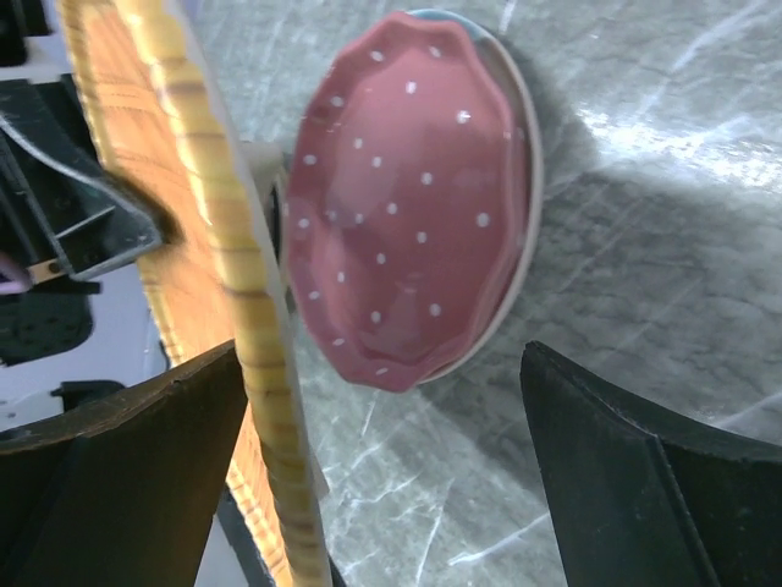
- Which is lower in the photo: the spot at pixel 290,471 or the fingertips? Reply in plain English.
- The spot at pixel 290,471 is lower in the photo.
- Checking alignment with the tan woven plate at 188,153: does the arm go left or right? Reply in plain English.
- From the hand's current position, the tan woven plate at 188,153 is to the left.
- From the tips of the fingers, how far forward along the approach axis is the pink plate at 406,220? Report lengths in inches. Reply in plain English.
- The axial distance from the jaws to the pink plate at 406,220 is 4.4 inches.
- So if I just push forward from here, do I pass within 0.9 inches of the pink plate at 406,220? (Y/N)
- N.
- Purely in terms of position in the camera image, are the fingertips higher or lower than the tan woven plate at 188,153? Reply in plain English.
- In the camera image, the fingertips appear lower than the tan woven plate at 188,153.
